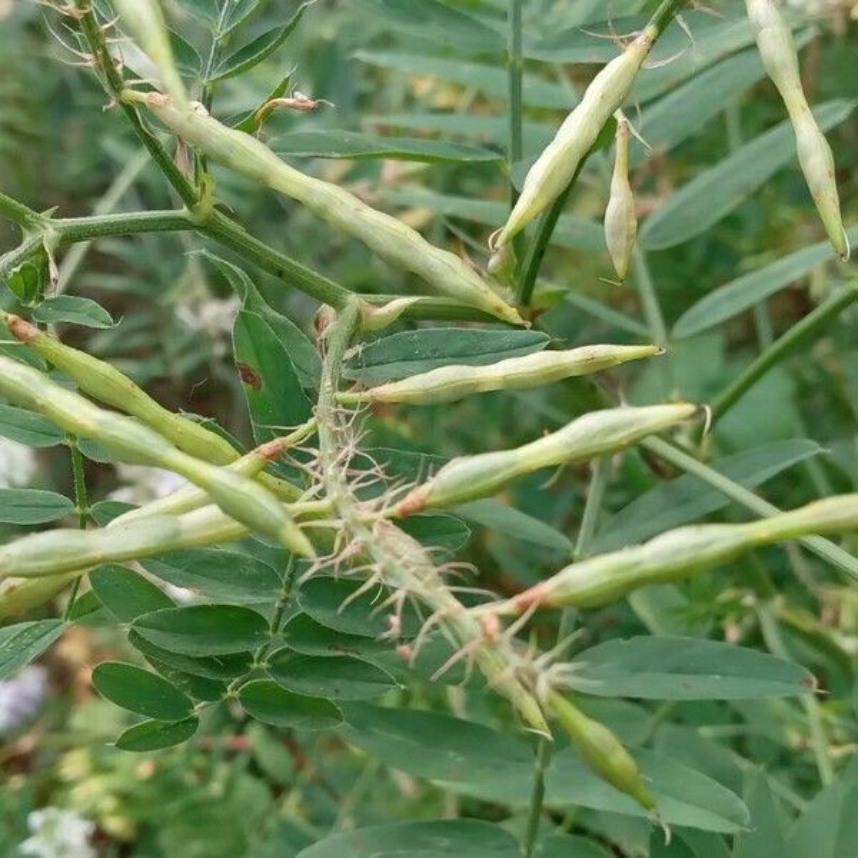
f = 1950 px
Depth reading at the green leaf at <598, 794>, in meters? -> 0.184
Which is farther out, point <461, 621> or the elongated seed pod at <332, 208>? -> elongated seed pod at <332, 208>
Estimate depth: point <649, 564>. In meters, please. -> 0.137
How far away from the viewer does point <329, 200> sit, in meters? -> 0.167
how far away is point <757, 412> from the camera in this shot
In meters, please. -> 0.275
Report the point-to-point distance between the green leaf at <598, 794> and the elongated seed pod at <332, 208>. In meters, please. -> 0.061
